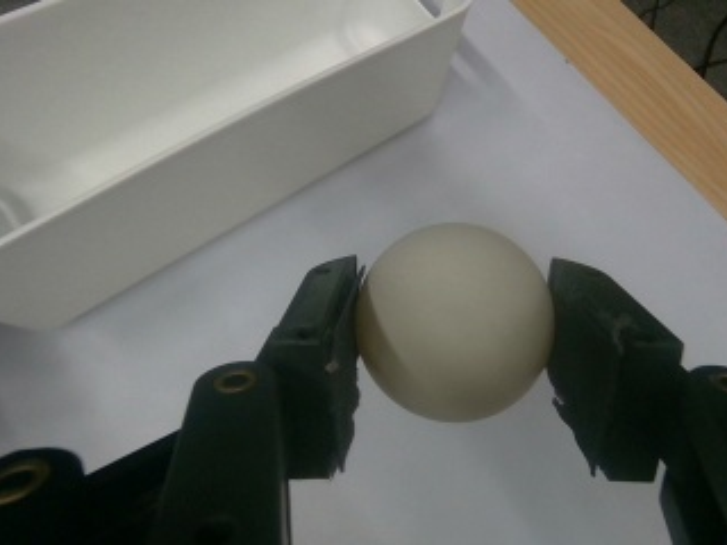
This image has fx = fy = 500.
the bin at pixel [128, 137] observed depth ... 30 centimeters
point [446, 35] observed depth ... 23 centimeters
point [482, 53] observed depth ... 33 centimeters
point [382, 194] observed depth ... 30 centimeters
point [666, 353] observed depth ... 7 centimeters
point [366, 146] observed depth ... 29 centimeters
